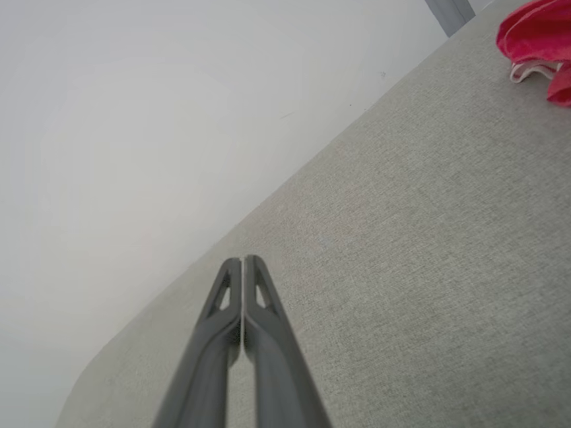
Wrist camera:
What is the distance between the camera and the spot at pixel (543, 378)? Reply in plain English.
The spot at pixel (543, 378) has a depth from the camera of 15.0 centimetres.
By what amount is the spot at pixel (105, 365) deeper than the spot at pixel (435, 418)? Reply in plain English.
The depth of the spot at pixel (105, 365) minus the depth of the spot at pixel (435, 418) comes out to 35.6 centimetres.
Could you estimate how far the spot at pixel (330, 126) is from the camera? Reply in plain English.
In camera coordinates, the spot at pixel (330, 126) has a depth of 57.1 centimetres.
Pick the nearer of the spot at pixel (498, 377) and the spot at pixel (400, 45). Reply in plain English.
Looking at the spot at pixel (498, 377) and the spot at pixel (400, 45), the camera sits closer to the spot at pixel (498, 377).
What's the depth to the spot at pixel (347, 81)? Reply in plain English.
From the viewpoint of this photo, the spot at pixel (347, 81) is 54.5 centimetres away.
